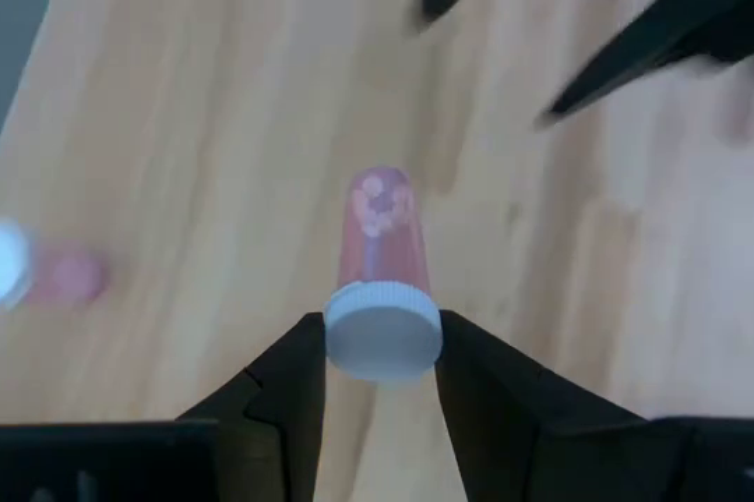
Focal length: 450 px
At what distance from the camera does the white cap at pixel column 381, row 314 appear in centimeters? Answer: Around 9.3 cm
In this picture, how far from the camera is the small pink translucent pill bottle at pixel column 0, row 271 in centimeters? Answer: Around 14.2 cm
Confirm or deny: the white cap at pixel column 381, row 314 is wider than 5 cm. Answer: No
